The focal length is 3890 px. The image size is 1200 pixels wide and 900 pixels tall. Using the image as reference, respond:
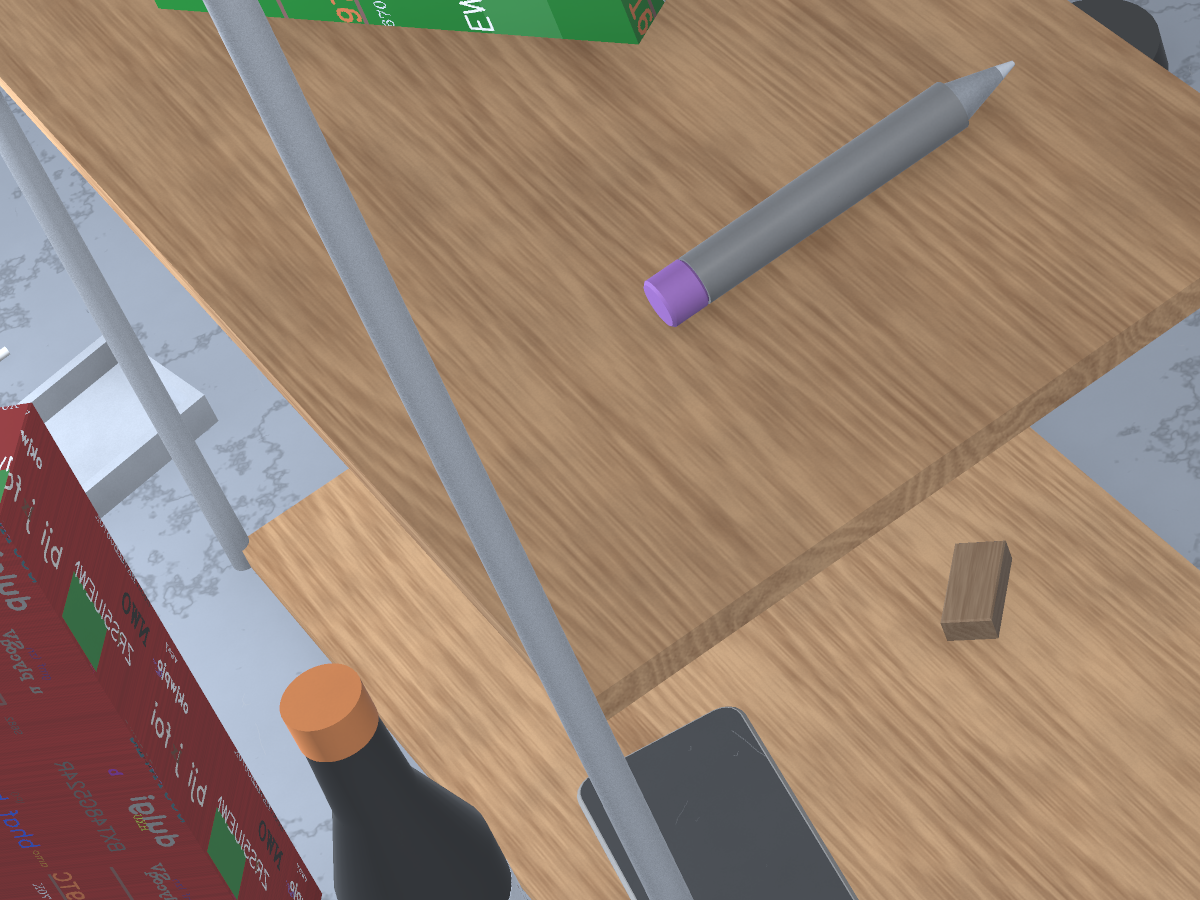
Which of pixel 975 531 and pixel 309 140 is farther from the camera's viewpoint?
pixel 975 531

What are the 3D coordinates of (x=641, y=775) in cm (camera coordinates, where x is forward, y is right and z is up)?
(155.3, 1.7, -13.0)

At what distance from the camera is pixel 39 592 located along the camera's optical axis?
1378mm

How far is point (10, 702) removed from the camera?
1426 mm

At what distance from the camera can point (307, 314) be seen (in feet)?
4.330

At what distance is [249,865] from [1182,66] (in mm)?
583

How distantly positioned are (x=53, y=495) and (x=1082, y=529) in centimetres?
43.4

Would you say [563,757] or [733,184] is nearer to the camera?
[733,184]

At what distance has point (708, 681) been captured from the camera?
1.588 m

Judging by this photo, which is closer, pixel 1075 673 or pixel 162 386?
pixel 1075 673

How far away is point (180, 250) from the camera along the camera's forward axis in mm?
1365

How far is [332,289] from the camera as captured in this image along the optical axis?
1.325 m

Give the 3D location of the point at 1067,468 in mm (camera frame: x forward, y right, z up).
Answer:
(1608, 193, -8)

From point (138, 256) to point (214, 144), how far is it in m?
0.524

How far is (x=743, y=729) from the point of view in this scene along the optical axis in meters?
1.553

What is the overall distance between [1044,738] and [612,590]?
0.375 m

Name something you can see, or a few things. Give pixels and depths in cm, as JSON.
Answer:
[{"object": "block", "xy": [976, 591], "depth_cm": 155.9}]

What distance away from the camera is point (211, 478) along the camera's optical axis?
170.2cm
